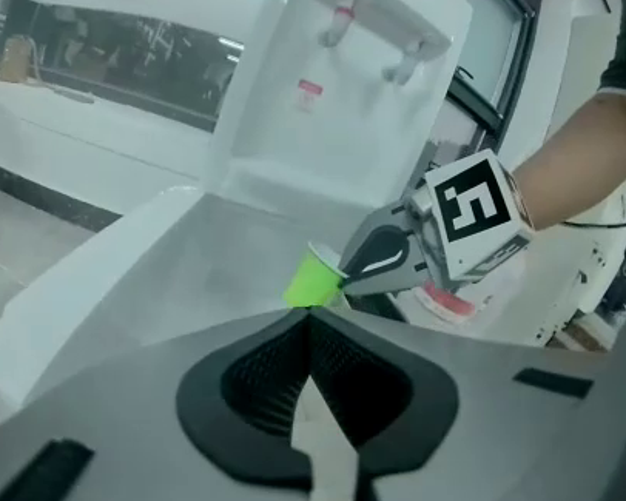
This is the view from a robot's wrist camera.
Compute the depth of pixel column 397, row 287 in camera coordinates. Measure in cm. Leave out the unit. 23.6
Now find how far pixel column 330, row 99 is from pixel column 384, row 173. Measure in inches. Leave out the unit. 5.7
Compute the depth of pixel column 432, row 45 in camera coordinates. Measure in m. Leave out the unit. 0.239
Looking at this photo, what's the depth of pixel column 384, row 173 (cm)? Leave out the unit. 34.8
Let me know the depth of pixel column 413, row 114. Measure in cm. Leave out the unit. 30.5
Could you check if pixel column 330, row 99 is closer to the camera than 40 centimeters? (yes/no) Yes
